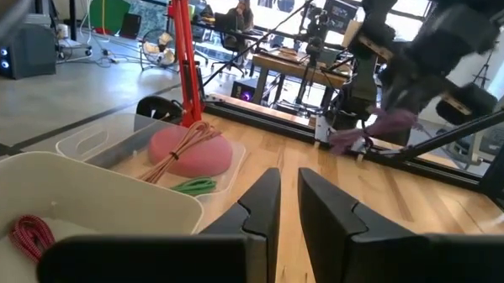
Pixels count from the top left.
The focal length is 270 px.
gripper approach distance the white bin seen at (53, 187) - 151 millimeters
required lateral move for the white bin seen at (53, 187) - left
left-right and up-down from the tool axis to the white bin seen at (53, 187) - left by 234 millimeters; down by 95 millimeters
